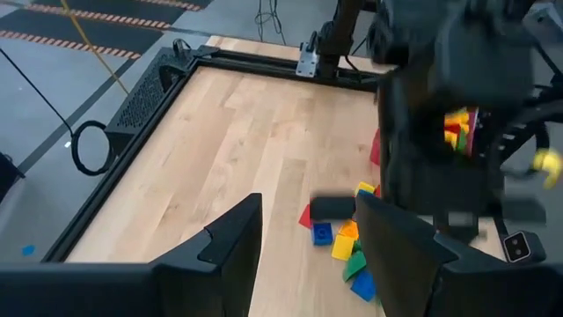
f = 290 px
### Report the depth value at the surface at 326,48. Tell me briefly.
About 71.5 centimetres from the camera.

### Pick the farther one: the surface at 478,79 or the surface at 417,185. Tell me briefly.
The surface at 417,185 is the farther one.

### Could you estimate how much farther the surface at 361,136 is from the camera than the surface at 340,228? Tell me briefly.
Around 16.3 centimetres deeper.

